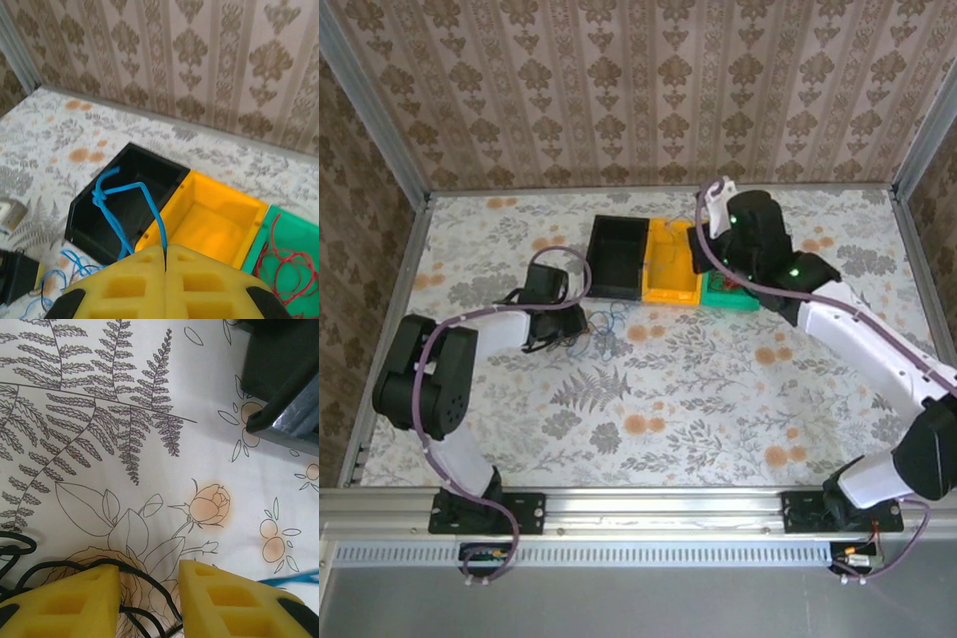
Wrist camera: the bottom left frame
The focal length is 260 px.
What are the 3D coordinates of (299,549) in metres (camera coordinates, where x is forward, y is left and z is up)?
(0.125, -0.065, -0.033)

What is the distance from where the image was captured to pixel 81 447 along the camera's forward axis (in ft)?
0.293

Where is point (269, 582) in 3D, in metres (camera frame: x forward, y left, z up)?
(0.118, -0.049, -0.047)

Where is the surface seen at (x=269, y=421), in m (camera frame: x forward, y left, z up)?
(0.078, -0.032, 0.017)

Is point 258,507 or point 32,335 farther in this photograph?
point 258,507

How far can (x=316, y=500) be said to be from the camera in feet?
0.422

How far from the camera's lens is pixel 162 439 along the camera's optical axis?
0.328 ft

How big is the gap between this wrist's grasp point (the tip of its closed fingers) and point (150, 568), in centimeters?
0.5

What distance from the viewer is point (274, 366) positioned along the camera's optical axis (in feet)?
0.316

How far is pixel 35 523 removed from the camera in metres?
0.084

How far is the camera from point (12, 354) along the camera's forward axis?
0.081 m

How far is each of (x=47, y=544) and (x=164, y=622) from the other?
2.13 inches

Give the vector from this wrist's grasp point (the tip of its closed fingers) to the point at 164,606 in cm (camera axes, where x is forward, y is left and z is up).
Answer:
(0.7, -0.6, -1.5)

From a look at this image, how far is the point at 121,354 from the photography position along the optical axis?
9.4 centimetres

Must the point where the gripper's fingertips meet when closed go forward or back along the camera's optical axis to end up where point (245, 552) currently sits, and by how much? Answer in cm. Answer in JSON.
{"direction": "forward", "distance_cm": 2.0}

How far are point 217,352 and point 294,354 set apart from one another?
3.2 centimetres

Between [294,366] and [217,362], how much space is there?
0.106ft

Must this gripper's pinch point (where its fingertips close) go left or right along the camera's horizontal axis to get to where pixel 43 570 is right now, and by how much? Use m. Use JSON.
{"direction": "left", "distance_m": 0.035}

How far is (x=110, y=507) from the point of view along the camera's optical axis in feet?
0.304

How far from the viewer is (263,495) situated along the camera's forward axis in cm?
11.7

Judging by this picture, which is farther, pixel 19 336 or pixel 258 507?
pixel 258 507

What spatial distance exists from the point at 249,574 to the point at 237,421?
6.6 cm

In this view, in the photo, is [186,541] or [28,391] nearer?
[28,391]

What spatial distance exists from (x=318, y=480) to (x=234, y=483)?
48mm

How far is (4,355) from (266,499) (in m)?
0.115
